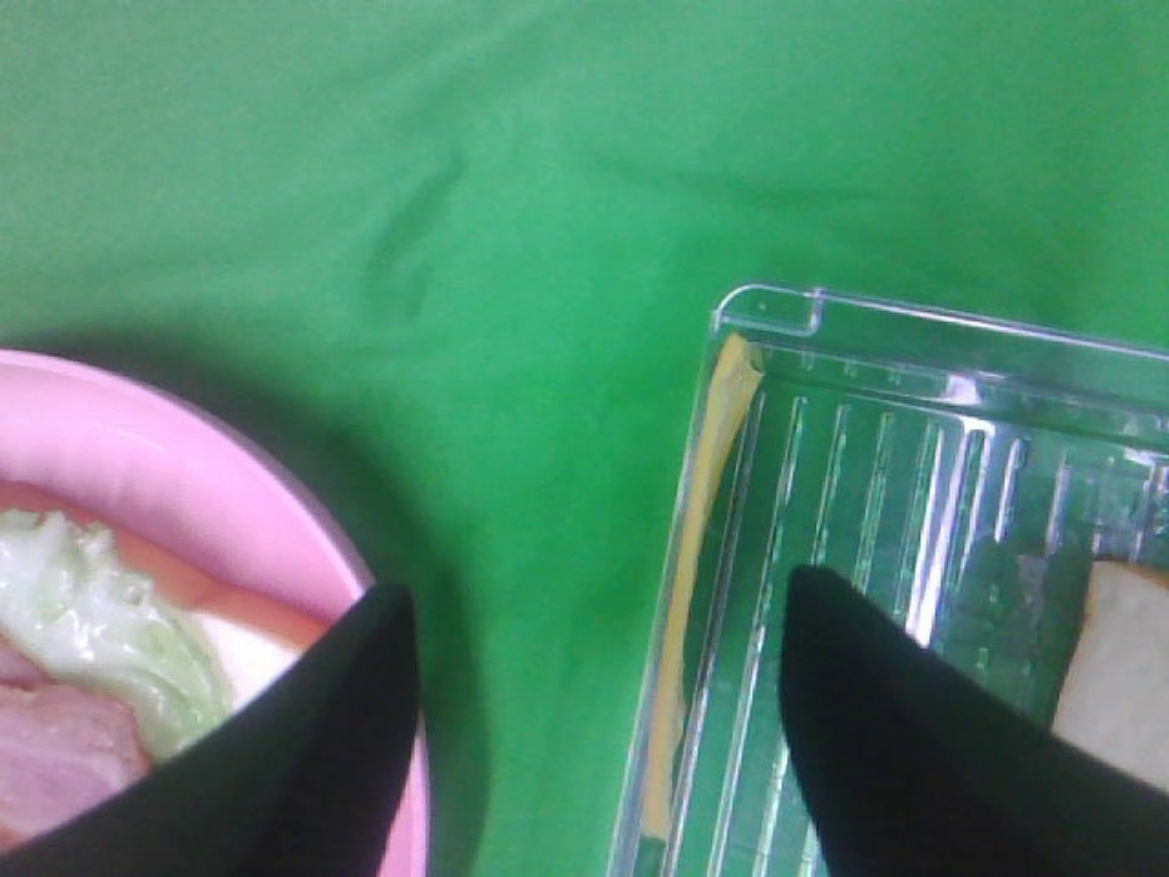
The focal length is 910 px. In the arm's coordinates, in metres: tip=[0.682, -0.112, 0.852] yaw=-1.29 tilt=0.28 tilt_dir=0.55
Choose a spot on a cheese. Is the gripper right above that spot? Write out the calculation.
Cheese: pixel (691, 549)
Spot straight below the gripper: (607, 485)
Offset right in the image ≈ 0.021 m
Offset up in the image ≈ -0.013 m
Image right, in the arm's axes = (cos(yaw), sin(yaw)) = (cos(-1.29), sin(-1.29)) = (0.277, -0.961)
Image up, in the arm's axes = (-sin(yaw), cos(yaw)) = (0.961, 0.277)
Move = offset right × image right + offset up × image up = 0.021 × (0.277, -0.961) + (-0.013) × (0.961, 0.277) = (-0.007, -0.024) m
Goal = tip + move = (0.682, -0.112) + (-0.007, -0.024) = (0.675, -0.136) m
Distance to move = √((-0.007)² + (-0.024)²) = 0.025 m
Lined up (within 0.02 m)? 0.025 ≥ 0.02, so no
